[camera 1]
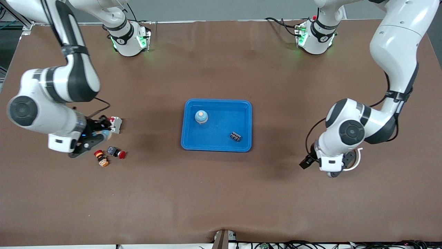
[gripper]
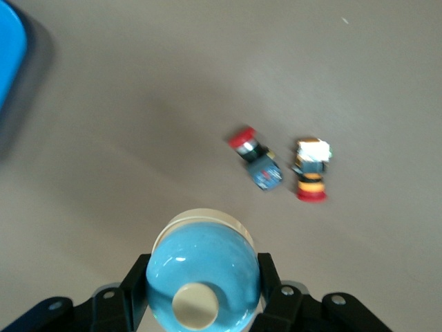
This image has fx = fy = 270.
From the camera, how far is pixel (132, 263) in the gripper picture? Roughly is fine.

17 in

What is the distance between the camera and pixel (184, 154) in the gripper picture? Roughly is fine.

14 in

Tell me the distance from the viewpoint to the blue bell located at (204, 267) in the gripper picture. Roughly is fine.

5 in

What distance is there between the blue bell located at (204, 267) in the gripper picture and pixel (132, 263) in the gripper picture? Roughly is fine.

14 in

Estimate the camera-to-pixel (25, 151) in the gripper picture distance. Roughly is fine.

15 in

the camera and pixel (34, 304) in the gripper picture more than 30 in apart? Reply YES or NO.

NO

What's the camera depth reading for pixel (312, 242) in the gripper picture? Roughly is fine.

15 in

